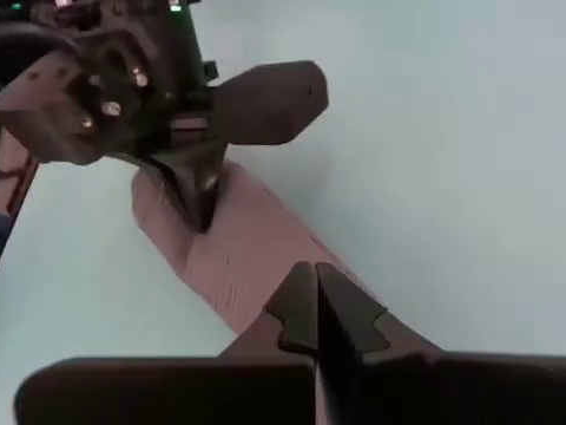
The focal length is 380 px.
Question: Range to the spot at pixel (155, 136), in millimetres?
Answer: 207 mm

Question: Tell me the distance from the viewpoint to the spot at pixel (409, 172). [millimetres]
Answer: 252 mm

Question: Camera-to-spot at pixel (327, 379) range, in millimetres?
Answer: 84 mm

Question: Now determine: the spot at pixel (160, 374) or the spot at pixel (361, 329), which is farther from the camera?
Answer: The spot at pixel (361, 329)

Question: camera to the spot at pixel (514, 208) longer than camera to the spot at pixel (254, 46)? Return a boolean.
Answer: False

